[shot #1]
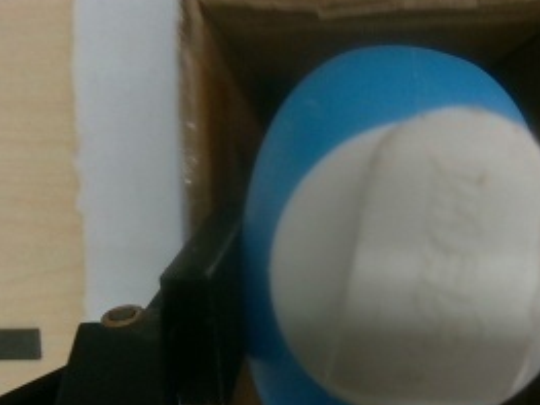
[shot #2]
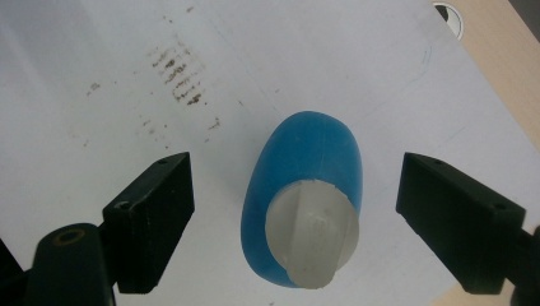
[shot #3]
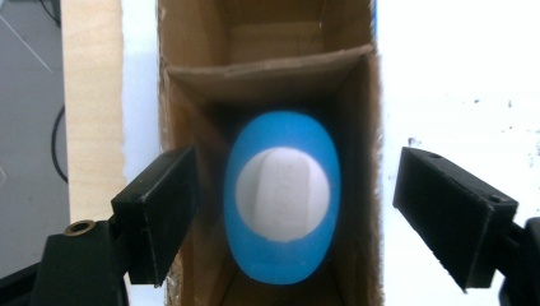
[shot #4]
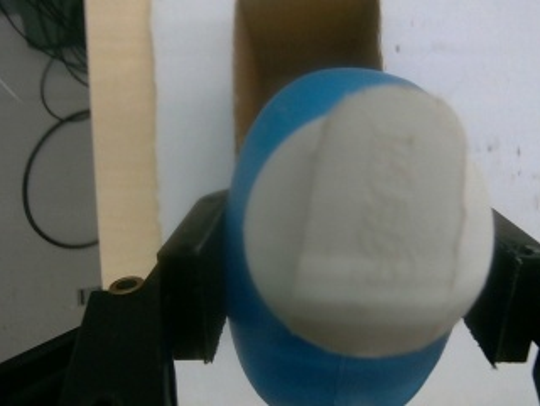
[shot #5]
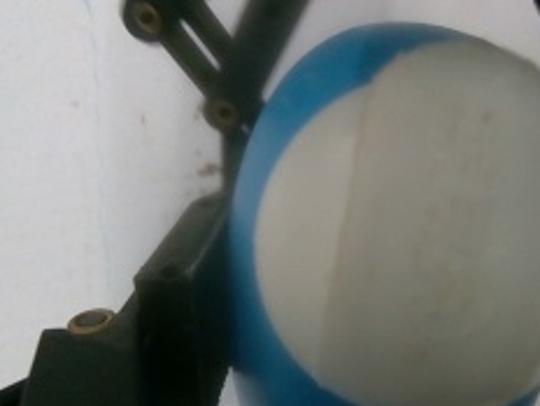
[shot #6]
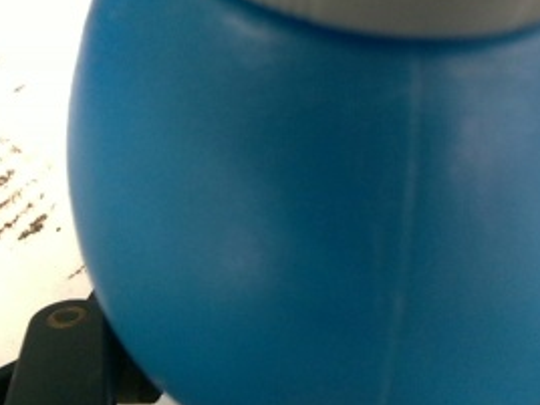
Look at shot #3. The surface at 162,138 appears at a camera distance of 12.9 centimeters.
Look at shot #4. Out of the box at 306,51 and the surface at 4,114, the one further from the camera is the surface at 4,114.
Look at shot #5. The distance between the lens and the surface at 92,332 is 7.3 centimeters.
